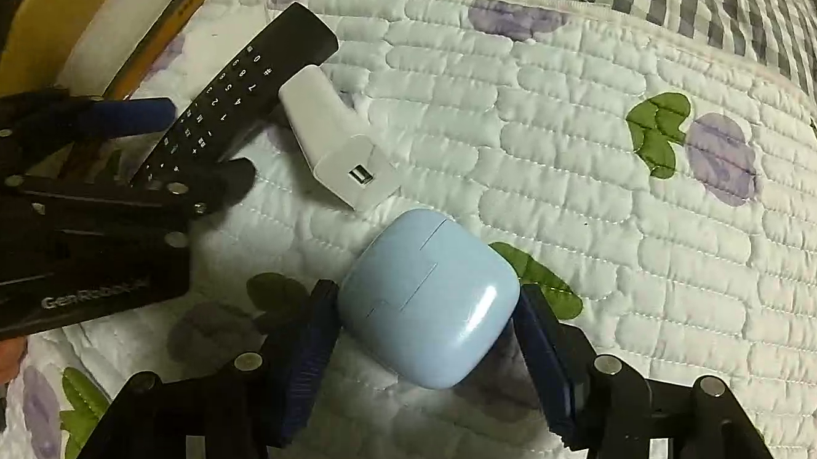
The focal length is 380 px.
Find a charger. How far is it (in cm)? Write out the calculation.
Pixel: (337, 141)
Opposite edges: (307, 163), (363, 119)
Size in pixels = √((363 - 307)² + (163 - 119)²) = 71 px
True size ≈ 2.4 cm
Depth = focal length · true size / size in pixels = 380 · 2.4 / 71 = 12.8 cm
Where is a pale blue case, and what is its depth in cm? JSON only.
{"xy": [429, 319], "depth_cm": 10.0}
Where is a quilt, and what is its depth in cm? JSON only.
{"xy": [552, 147], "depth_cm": 14.4}
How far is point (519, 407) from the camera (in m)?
0.112
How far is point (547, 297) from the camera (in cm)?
12.8
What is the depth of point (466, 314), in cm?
10.2
